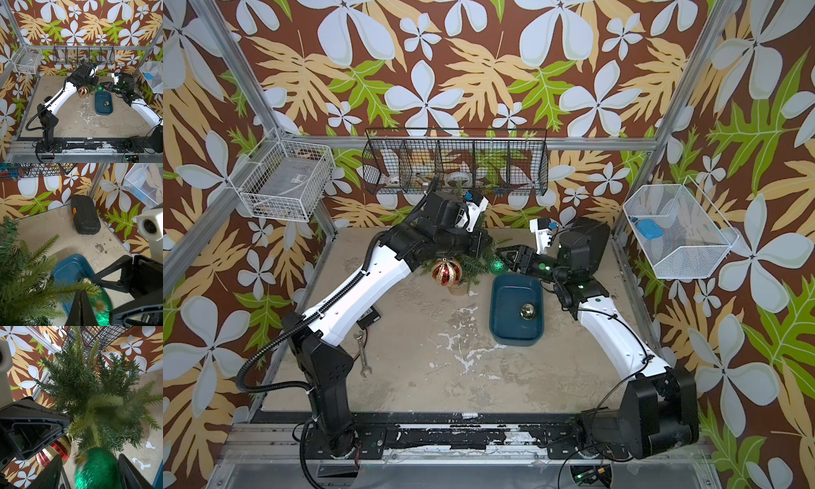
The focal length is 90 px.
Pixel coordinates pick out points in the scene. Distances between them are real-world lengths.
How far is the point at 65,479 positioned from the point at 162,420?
0.64 meters

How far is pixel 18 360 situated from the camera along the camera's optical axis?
0.65 m

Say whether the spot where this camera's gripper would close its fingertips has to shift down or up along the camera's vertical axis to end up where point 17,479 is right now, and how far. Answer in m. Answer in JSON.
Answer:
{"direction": "down", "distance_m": 0.427}

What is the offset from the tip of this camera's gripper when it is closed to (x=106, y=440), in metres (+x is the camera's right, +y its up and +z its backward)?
(0.049, -0.020, -0.110)

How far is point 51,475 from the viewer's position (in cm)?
7.5

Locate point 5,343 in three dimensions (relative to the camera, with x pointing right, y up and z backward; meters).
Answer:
(-0.087, 0.069, -0.113)

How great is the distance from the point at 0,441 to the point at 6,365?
0.283ft

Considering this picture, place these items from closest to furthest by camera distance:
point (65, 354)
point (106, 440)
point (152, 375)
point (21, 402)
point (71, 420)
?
point (71, 420), point (21, 402), point (65, 354), point (106, 440), point (152, 375)

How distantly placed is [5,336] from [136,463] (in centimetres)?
95.3

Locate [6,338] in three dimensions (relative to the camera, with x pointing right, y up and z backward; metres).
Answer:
(-0.470, 0.404, -0.619)

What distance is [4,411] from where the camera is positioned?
112 millimetres

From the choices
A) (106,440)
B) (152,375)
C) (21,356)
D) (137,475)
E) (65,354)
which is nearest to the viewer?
(137,475)

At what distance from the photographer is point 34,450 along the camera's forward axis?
0.13m

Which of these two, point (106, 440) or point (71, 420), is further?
point (106, 440)

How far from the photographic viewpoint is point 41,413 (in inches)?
4.51

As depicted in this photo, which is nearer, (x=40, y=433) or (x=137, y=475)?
(x=137, y=475)

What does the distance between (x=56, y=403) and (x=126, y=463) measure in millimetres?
194

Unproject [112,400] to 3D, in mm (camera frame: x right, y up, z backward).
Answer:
(47, 11, -134)

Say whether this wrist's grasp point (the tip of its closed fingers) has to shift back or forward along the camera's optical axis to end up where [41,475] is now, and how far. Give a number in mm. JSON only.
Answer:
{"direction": "back", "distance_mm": 25}

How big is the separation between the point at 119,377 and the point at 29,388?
668 mm

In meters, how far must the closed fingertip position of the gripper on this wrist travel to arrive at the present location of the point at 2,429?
0.10

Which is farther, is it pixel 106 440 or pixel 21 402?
pixel 106 440

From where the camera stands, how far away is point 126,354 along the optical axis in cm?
44.5

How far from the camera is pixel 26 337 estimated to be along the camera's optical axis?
0.66m

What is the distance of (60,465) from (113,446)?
0.453 ft

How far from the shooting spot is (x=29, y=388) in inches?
26.97

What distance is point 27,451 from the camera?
0.403 ft
